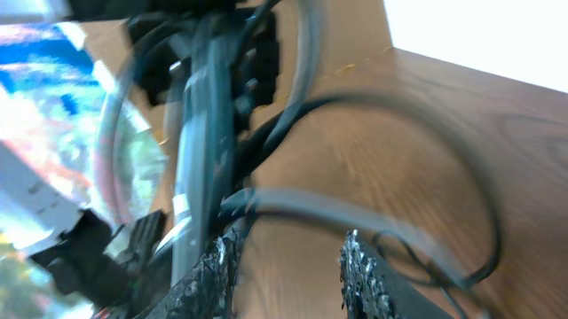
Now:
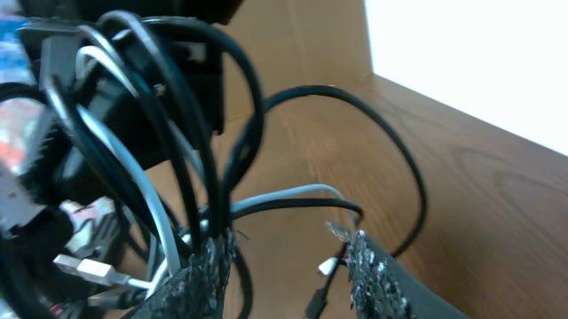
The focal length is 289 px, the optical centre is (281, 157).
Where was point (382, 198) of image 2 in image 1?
[418, 178]
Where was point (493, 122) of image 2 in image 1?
[538, 82]
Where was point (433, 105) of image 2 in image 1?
[465, 73]
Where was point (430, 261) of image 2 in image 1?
[480, 242]
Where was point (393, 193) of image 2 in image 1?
[430, 171]
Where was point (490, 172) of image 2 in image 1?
[540, 138]
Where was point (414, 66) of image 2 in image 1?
[438, 32]
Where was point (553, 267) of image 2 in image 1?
out of view
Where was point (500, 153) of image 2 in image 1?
[551, 116]
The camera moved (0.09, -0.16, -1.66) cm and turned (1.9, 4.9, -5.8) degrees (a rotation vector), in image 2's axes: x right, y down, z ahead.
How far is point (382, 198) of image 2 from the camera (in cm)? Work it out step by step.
Match in image 1: (418, 178)
Lens distortion: small
Corrected for the turn = (418, 178) rotated by (-1.9, -4.9, 5.8) degrees = (386, 199)
Parallax in x = 386 - 382 = 4 px, too small to triangulate
Depth ≈ 45.6 cm
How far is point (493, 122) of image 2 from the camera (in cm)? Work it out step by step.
Match in image 1: (538, 82)
Lens distortion: small
Corrected for the turn = (538, 82) rotated by (-1.9, -4.9, 5.8) degrees = (501, 120)
Parallax in x = 501 - 493 = 8 px, too small to triangulate
Depth ≈ 53.5 cm
